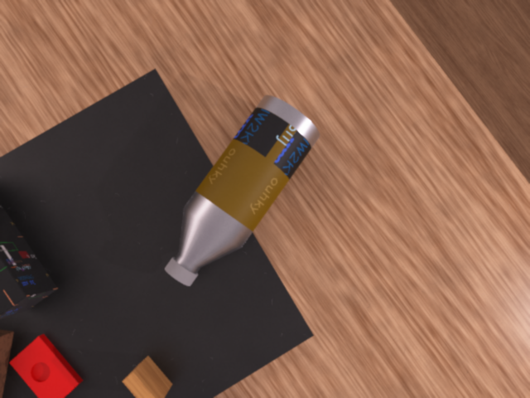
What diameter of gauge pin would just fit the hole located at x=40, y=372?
0.8in
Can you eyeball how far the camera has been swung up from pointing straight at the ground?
5°
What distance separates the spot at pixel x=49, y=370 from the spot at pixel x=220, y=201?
9.9in
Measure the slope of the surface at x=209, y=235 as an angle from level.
30°
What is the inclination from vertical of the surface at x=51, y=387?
90°
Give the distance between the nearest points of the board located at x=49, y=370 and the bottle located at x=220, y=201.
5.7in
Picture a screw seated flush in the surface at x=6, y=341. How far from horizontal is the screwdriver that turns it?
0°
